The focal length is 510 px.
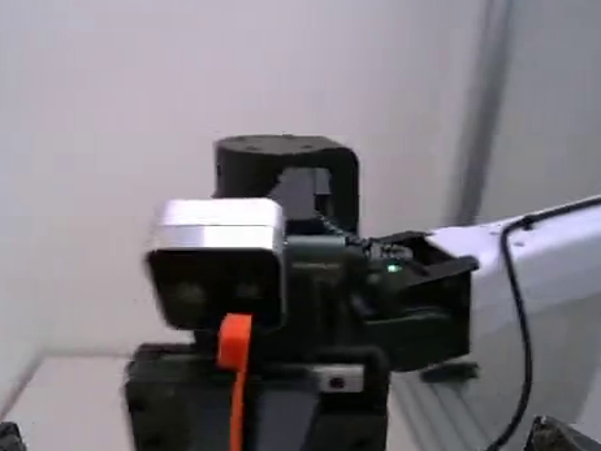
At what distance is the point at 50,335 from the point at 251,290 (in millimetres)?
938

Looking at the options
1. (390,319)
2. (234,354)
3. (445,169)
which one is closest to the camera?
(234,354)

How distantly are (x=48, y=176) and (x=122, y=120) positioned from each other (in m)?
0.164

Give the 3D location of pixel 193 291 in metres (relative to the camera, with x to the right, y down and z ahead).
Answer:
(-0.034, 0.021, 0.158)

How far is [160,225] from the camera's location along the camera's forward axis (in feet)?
0.489

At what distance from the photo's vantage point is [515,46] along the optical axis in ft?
2.733

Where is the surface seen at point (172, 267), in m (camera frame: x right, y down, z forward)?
(-0.038, 0.013, 0.150)

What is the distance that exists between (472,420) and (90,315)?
27.99 inches

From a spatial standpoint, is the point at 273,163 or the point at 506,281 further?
the point at 506,281

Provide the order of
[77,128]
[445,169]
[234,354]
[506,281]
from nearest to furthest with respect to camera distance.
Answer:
[234,354]
[506,281]
[77,128]
[445,169]

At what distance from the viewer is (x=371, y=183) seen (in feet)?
3.015

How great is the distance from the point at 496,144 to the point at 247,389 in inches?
32.24

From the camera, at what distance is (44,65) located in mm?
804

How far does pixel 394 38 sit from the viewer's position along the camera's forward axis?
852mm

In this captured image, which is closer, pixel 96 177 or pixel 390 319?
pixel 390 319

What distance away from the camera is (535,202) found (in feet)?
2.994

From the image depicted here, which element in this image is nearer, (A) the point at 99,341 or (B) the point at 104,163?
(B) the point at 104,163

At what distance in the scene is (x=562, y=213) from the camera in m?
0.357

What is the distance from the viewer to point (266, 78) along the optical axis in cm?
84.7

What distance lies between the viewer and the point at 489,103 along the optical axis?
0.862 m

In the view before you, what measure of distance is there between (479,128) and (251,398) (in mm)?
803

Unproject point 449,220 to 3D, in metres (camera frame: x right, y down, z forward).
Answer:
(0.266, -0.008, 0.929)
